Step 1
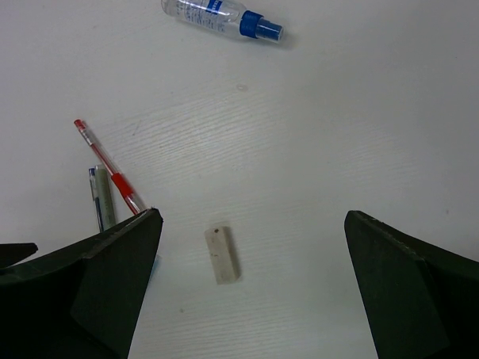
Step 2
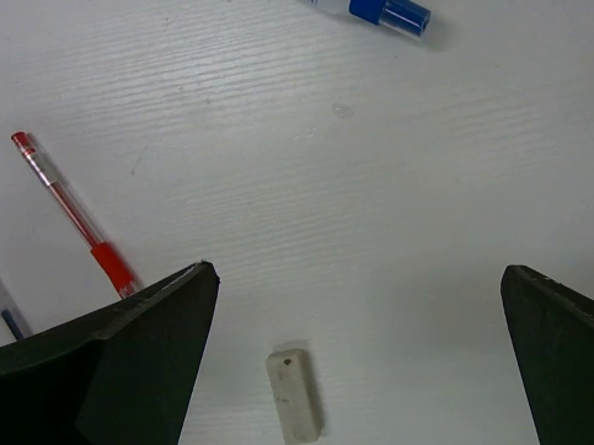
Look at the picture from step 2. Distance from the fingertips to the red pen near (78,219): 8.6 inches.
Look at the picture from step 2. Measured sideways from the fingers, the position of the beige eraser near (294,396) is 1.4 inches to the left.
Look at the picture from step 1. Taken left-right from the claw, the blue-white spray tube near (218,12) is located 1.3 inches to the left.
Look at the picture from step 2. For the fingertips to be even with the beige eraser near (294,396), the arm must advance 0.7 inches.
